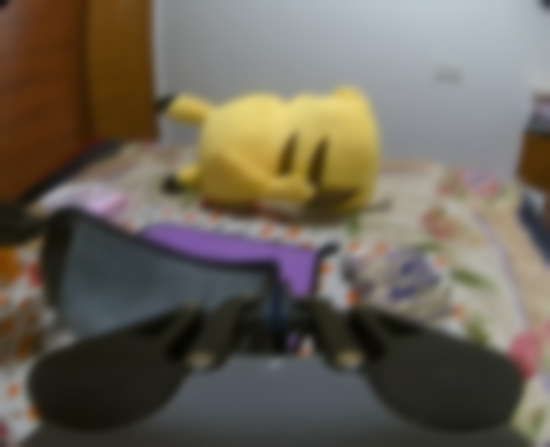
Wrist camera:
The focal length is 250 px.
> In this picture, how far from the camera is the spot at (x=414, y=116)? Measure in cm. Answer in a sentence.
The range from the camera to the spot at (x=414, y=116) is 119.4 centimetres.
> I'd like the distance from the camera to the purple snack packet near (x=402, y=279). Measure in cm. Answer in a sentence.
The purple snack packet near (x=402, y=279) lies at roughly 25.1 centimetres from the camera.
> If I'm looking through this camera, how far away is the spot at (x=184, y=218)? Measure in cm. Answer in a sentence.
The estimated depth of the spot at (x=184, y=218) from the camera is 43.5 centimetres.
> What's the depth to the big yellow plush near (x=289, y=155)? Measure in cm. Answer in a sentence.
The big yellow plush near (x=289, y=155) lies at roughly 44.3 centimetres from the camera.
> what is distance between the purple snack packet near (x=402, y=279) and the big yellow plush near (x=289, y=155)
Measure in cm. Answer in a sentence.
The real-world distance between the purple snack packet near (x=402, y=279) and the big yellow plush near (x=289, y=155) is approximately 28.9 centimetres.
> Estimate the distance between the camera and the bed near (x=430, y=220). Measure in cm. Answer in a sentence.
The camera sees the bed near (x=430, y=220) at a depth of 44.8 centimetres.
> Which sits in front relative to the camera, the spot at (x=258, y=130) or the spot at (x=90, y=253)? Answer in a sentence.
Comparing the spot at (x=258, y=130) with the spot at (x=90, y=253), the nearer to the camera is the spot at (x=90, y=253).
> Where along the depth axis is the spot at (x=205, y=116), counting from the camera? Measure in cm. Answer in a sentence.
The spot at (x=205, y=116) lies at roughly 49.9 centimetres from the camera.
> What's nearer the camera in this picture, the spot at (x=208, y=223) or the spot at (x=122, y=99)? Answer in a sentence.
Measured from the camera, the closer of the spot at (x=208, y=223) and the spot at (x=122, y=99) is the spot at (x=208, y=223).
